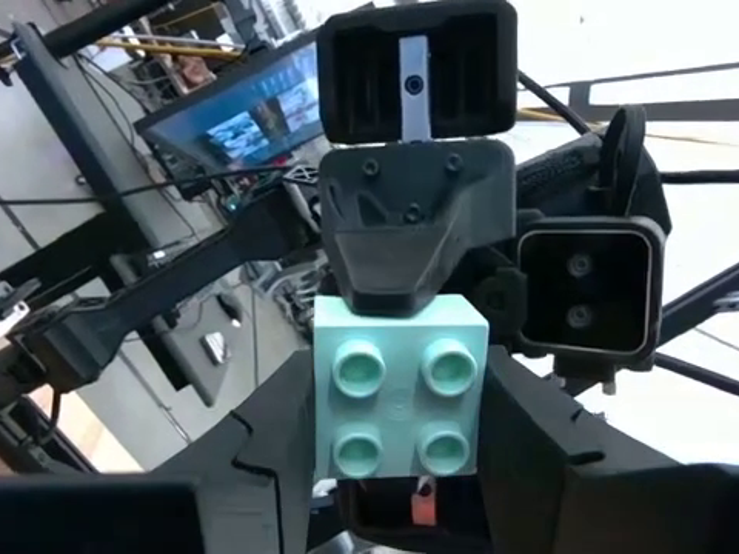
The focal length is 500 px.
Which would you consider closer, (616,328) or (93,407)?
(616,328)

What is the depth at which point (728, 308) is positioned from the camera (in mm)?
630

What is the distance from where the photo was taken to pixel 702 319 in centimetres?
63.2

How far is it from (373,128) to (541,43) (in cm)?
251.7

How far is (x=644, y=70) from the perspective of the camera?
1.708 m

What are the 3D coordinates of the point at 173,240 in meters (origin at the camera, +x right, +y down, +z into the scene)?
(-0.400, -0.074, 0.995)

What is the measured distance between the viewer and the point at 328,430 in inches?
3.58

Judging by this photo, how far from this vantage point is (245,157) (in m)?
1.068

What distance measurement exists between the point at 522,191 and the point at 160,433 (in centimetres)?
266.8

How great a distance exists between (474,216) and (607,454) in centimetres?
8.6

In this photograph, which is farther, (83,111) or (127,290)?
(83,111)

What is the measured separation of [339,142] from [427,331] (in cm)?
10.2

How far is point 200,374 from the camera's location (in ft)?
3.256

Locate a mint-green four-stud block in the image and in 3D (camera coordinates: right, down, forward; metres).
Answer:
(399, 383), at (0.005, 0.019, 0.090)

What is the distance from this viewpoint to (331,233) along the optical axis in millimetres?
122

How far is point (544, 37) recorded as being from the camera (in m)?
2.348

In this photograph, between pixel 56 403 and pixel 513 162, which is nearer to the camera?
pixel 513 162

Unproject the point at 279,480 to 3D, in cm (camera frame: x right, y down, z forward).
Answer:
(-1.2, 2.6, 6.3)
